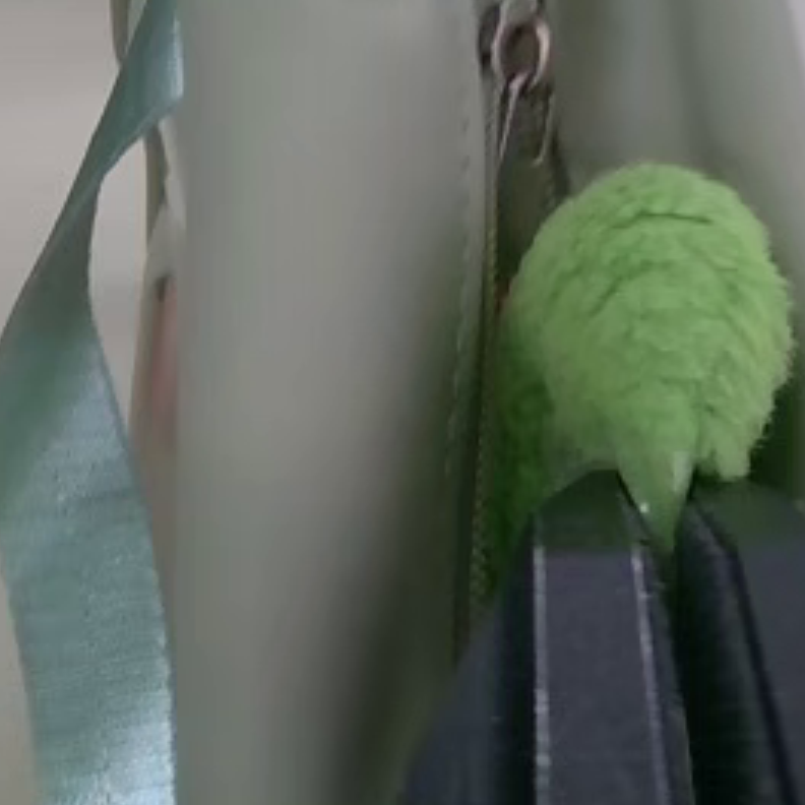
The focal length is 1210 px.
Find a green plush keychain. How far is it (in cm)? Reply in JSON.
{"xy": [641, 343], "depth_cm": 9.1}
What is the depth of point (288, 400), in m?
0.10
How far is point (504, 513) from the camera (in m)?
0.10
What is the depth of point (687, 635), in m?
0.08
